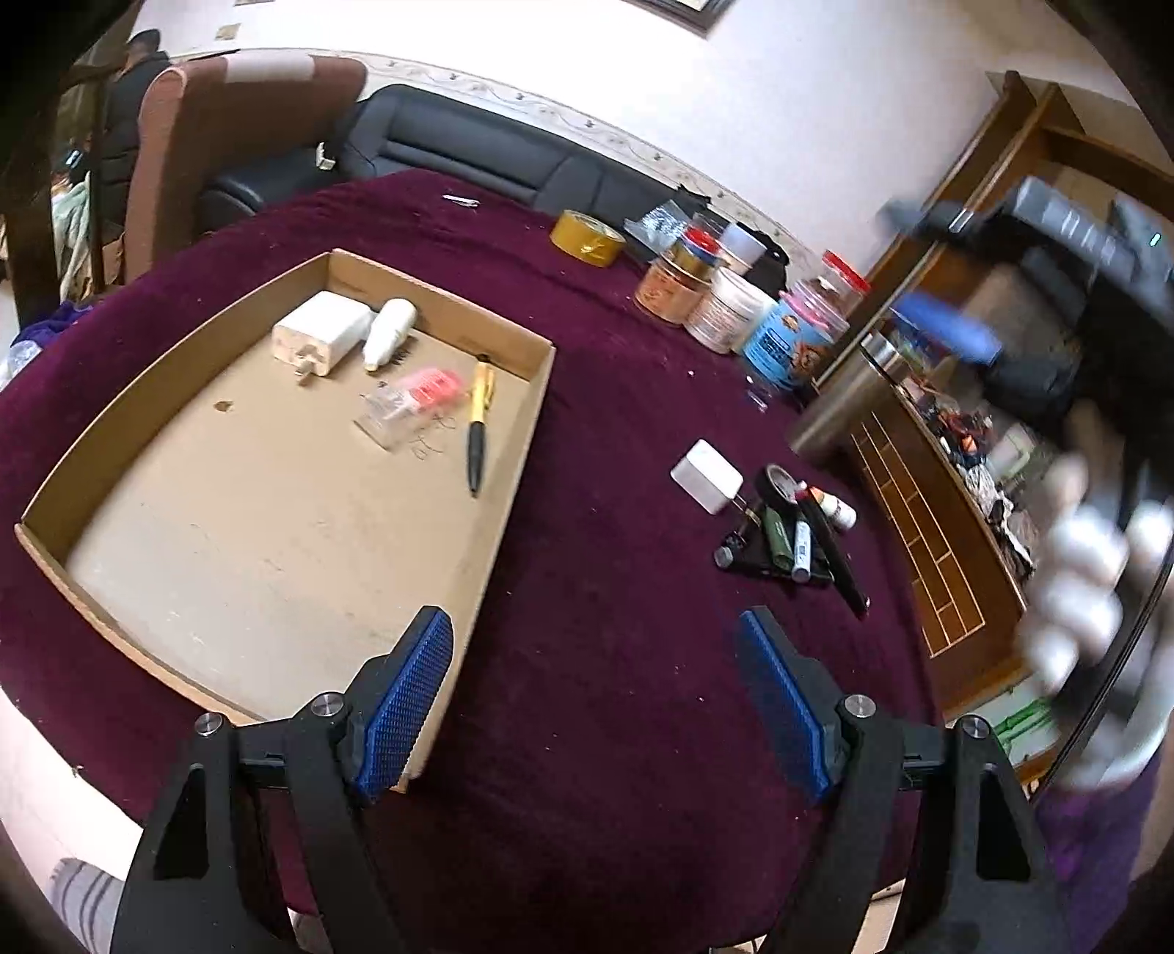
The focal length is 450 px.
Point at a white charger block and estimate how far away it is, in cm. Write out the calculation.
Position in the image: (703, 472)
Endpoints: (685, 456), (731, 499)
Size in pixels = sqrt((731 - 685)^2 + (499 - 456)^2) = 63 px
Real size ≈ 4.9 cm
Depth = focal length * real size / size in pixels = 450 * 4.9 / 63 = 35.0 cm
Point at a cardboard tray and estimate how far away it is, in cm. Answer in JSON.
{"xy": [221, 525], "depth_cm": 15.4}
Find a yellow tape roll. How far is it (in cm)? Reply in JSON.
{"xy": [580, 236], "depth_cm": 57.3}
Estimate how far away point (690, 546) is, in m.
0.31
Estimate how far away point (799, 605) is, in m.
0.33
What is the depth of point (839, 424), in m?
0.48
